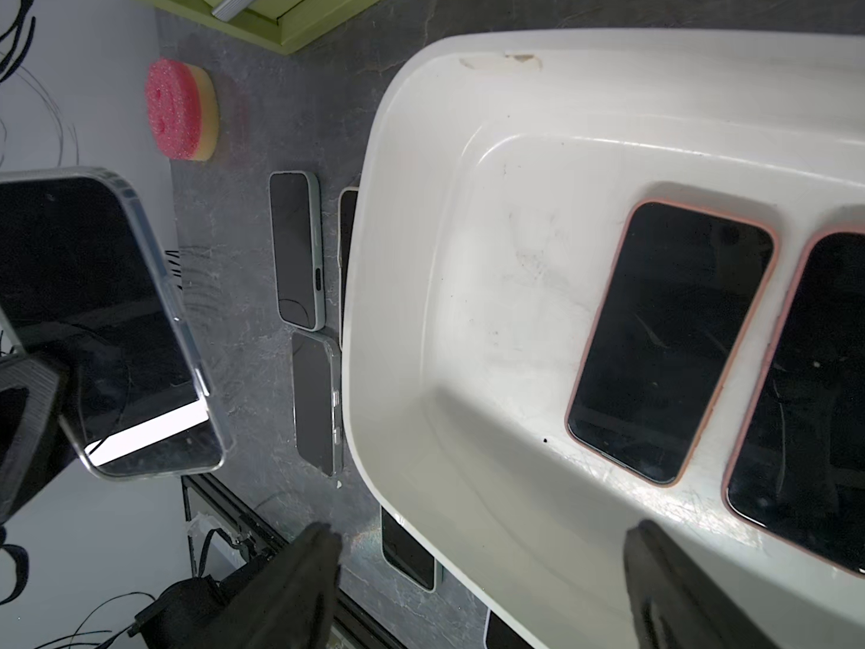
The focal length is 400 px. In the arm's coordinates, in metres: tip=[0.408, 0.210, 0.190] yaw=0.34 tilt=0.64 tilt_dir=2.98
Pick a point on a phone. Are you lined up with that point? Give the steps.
Phone: pixel (294, 187)
Spot straight below the gripper: (639, 365)
Offset right in the picture ≈ -0.333 m
Offset up in the picture ≈ 0.114 m
Picture right, in the arm's axes = (cos(yaw), sin(yaw)) = (cos(0.34), sin(0.34)) = (0.943, 0.333)
Picture up, in the arm's axes = (-sin(yaw), cos(yaw)) = (-0.333, 0.943)
Move = offset right × picture right + offset up × picture up = -0.333 × (0.943, 0.333) + 0.114 × (-0.333, 0.943) = (-0.352, -0.003) m
New position = tip + move = (0.408, 0.210) + (-0.352, -0.003) = (0.056, 0.207) m
Distance to move = √((-0.352)² + (-0.003)²) = 0.352 m
Lined up (within 0.02 m)? 0.352 ≥ 0.02, so no
